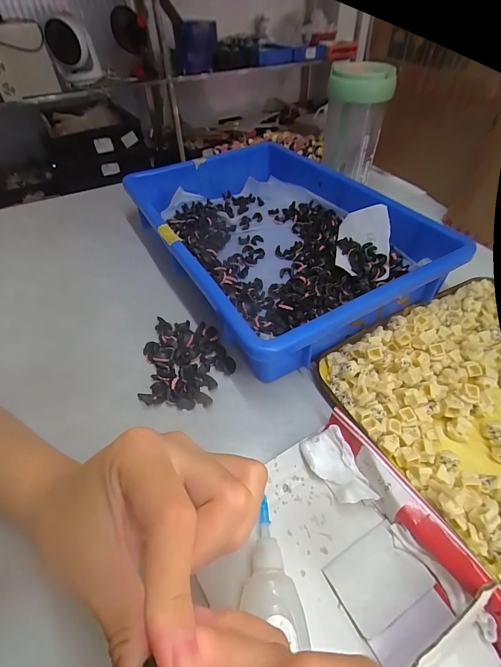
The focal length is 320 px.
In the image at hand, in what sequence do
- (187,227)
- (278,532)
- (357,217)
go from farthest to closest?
(187,227) > (357,217) > (278,532)

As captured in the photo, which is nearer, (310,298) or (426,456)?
(426,456)

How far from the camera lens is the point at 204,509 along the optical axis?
0.406ft

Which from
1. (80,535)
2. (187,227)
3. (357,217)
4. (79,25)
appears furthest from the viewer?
(79,25)

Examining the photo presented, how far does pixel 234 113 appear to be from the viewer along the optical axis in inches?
94.83

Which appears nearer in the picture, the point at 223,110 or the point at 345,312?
the point at 345,312

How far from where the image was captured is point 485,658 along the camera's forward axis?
0.535 feet

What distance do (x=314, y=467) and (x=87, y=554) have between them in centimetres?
14.4

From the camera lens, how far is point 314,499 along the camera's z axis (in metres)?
0.219

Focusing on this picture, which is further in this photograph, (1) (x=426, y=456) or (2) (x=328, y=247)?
(2) (x=328, y=247)

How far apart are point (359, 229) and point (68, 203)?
45.2 centimetres

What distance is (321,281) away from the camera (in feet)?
1.130

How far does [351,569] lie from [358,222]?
0.330 meters

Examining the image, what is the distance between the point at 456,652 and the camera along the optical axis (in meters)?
0.163

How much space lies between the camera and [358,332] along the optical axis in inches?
11.76

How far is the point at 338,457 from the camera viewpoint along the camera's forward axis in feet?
0.759

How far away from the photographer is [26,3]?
166.7 cm

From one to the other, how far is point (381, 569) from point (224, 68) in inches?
90.52

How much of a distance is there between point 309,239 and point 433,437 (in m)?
0.268

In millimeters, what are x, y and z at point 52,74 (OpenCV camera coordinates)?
(-964, -1262, 1581)

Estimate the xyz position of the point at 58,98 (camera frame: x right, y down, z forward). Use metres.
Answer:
(-0.998, -1.223, 1.686)

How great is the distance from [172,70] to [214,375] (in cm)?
222.7

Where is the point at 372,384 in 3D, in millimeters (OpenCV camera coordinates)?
(96, 40, 255)
